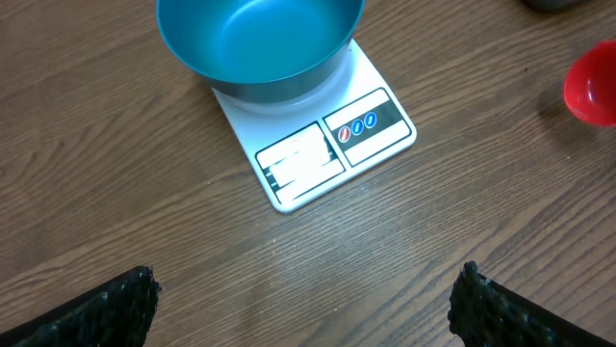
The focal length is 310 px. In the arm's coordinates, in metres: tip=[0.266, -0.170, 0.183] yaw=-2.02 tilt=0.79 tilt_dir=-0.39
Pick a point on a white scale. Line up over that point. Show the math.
White scale: at (315, 138)
Where the gripper would land: (321, 283)
Gap right in the image ≈ -0.004 m
Gap up in the image ≈ 0.129 m
Image right, in the arm's axes = (cos(yaw), sin(yaw)) = (cos(-2.02), sin(-2.02)) = (-0.434, -0.901)
Image up, in the arm's axes = (-sin(yaw), cos(yaw)) = (0.901, -0.434)
Move = gap right × image right + gap up × image up = -0.004 × (-0.434, -0.901) + 0.129 × (0.901, -0.434) = (0.118, -0.052) m
Goal = tip + move = (0.266, -0.170) + (0.118, -0.052) = (0.384, -0.222) m
Distance to move = √(0.118² + (-0.052)²) = 0.129 m
Lined up before the move (within 0.02 m)? 0.129 ≥ 0.02, so no
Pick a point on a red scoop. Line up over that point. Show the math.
Red scoop: at (591, 77)
Where the gripper would land: (321, 283)
Gap right in the image ≈ 0.226 m
Gap up in the image ≈ 0.161 m
Image right, in the arm's axes = (cos(yaw), sin(yaw)) = (cos(-2.02), sin(-2.02)) = (-0.434, -0.901)
Image up, in the arm's axes = (-sin(yaw), cos(yaw)) = (0.901, -0.434)
Move = gap right × image right + gap up × image up = 0.226 × (-0.434, -0.901) + 0.161 × (0.901, -0.434) = (0.047, -0.274) m
Goal = tip + move = (0.266, -0.170) + (0.047, -0.274) = (0.313, -0.444) m
Distance to move = √(0.047² + (-0.274)²) = 0.278 m
Lined up before the move (within 0.02 m)? 0.278 ≥ 0.02, so no
